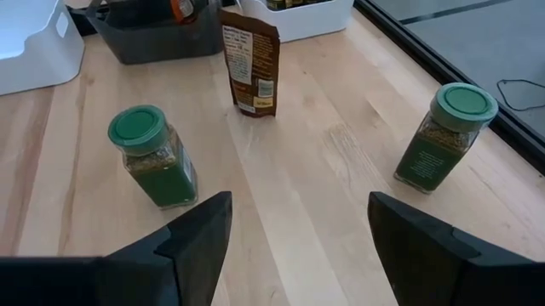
Would you need to subtract from the green-lidded spice jar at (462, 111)'s x-coordinate to reach the centre's x?
Yes
In the camera image, the orange-brown packet at (250, 36) is present on which side of the green-lidded spice jar: right or left?
Left
If a banner gradually covered the image from the top down, which of the green-lidded spice jar or the orange-brown packet at (250, 36) would be hidden first?
The orange-brown packet
